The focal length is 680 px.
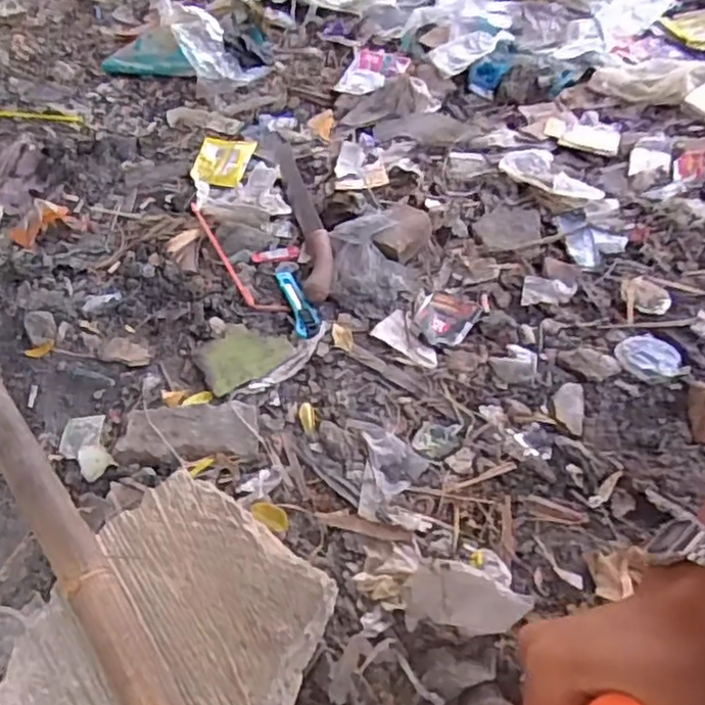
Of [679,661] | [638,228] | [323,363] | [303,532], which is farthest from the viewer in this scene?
[638,228]

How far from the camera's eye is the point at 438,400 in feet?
2.732

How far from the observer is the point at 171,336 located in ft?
2.915

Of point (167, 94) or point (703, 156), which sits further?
point (167, 94)

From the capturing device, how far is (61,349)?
0.856m

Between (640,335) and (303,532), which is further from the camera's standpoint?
(640,335)

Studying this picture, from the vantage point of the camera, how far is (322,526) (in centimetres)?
71.6

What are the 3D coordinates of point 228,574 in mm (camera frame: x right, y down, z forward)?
(-113, 196, 614)

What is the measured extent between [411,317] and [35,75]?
3.148 feet

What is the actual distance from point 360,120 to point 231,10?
17.52 inches

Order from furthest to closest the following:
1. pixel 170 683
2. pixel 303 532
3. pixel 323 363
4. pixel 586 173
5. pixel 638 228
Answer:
pixel 586 173
pixel 638 228
pixel 323 363
pixel 303 532
pixel 170 683

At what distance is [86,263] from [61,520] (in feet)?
1.527

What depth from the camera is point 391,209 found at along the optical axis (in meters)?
1.037

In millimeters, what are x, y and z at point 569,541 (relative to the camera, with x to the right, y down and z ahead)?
(204, 181, 732)

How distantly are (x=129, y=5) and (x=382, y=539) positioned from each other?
1.334m

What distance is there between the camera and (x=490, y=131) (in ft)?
3.934

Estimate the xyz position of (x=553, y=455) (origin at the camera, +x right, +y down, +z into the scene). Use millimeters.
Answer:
(207, 107, 793)

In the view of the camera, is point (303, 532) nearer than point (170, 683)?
No

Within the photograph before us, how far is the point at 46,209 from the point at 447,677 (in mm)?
838

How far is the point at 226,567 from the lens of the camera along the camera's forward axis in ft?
2.025

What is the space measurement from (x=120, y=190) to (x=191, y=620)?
2.392ft

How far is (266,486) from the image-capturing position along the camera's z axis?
733 mm

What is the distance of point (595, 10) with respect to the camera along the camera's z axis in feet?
4.677
